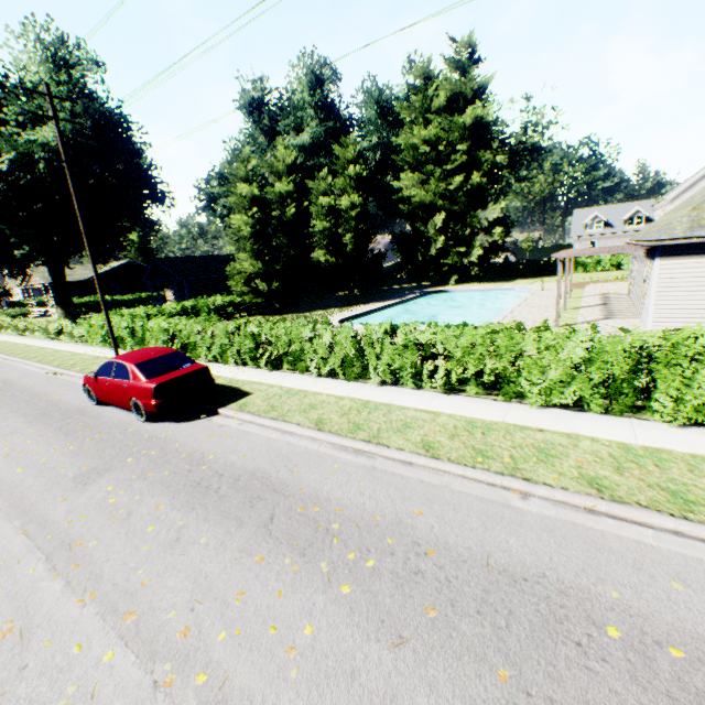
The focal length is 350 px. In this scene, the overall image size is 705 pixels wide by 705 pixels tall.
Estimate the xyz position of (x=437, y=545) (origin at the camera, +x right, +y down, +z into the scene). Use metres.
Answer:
(1.11, 2.52, 4.59)

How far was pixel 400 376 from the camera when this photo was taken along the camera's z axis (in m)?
10.0

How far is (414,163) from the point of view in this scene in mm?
39156

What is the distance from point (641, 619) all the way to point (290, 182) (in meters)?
31.8

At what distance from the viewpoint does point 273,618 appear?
3.82m

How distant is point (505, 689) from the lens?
3.03 metres

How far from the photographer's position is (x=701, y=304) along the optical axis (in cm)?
1293

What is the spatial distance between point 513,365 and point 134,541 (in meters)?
8.63

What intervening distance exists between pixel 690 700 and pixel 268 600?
153 inches

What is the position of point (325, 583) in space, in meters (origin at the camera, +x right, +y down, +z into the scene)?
(-0.32, 2.74, 4.19)

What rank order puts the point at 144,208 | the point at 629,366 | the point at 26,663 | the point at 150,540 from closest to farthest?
the point at 26,663, the point at 150,540, the point at 629,366, the point at 144,208

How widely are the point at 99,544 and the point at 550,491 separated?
6.66 meters

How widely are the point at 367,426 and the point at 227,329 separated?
26.7 feet

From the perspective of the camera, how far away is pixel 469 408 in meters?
8.29

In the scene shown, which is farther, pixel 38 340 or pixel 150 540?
pixel 38 340

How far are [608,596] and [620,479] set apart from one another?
87.2 inches

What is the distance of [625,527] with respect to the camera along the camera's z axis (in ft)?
15.2

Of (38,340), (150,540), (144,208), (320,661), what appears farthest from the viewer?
(144,208)

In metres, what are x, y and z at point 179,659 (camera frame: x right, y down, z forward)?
(-1.72, 3.04, 3.50)

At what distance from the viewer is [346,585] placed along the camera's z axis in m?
4.13

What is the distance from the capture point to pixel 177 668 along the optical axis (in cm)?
342

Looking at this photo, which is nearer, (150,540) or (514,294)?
(150,540)

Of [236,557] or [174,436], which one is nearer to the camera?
[236,557]
